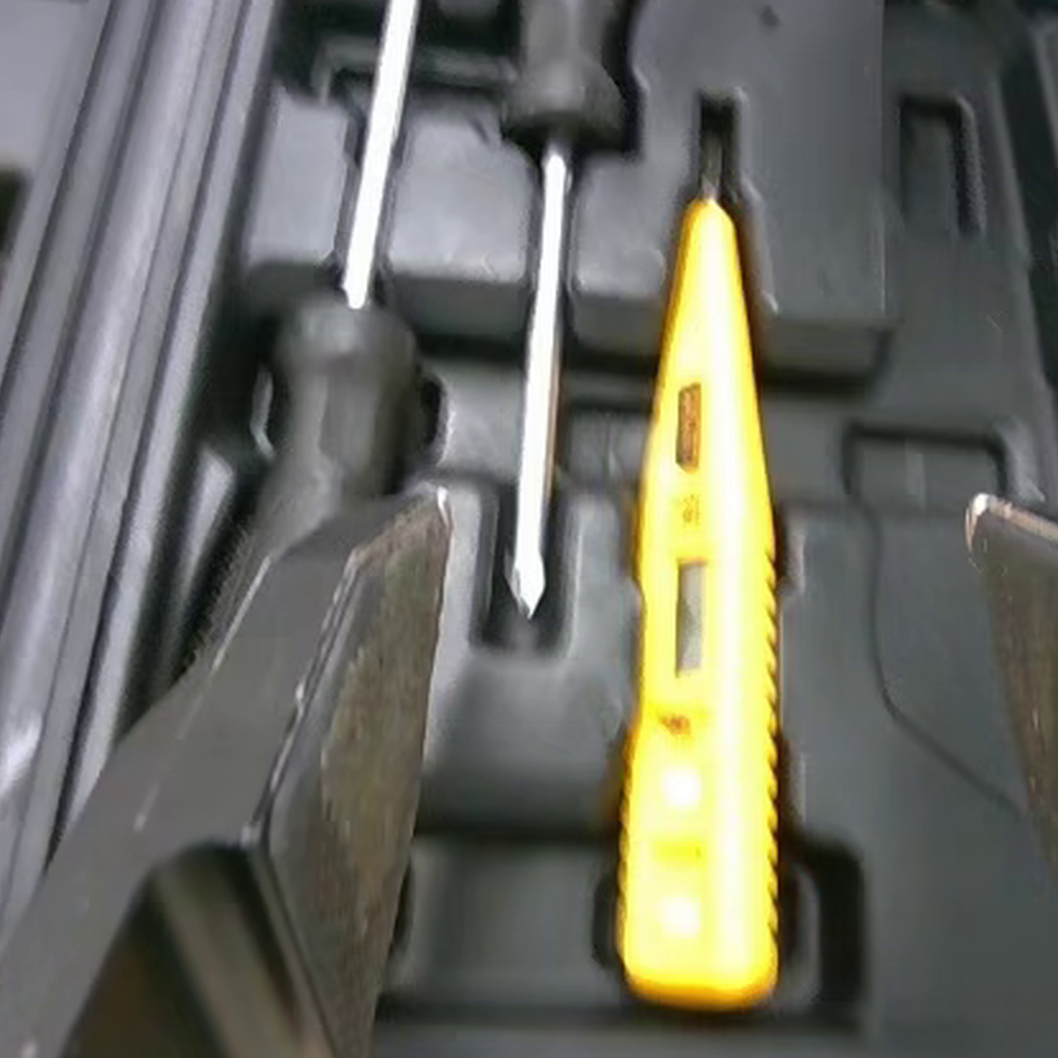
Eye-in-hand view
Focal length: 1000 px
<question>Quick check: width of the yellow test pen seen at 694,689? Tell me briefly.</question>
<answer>Around 0.018 m across.</answer>
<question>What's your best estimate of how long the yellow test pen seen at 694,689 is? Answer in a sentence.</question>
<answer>My estimate is 0.115 m.</answer>
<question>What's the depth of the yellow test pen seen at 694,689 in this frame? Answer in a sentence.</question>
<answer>It's 0.128 m away.</answer>
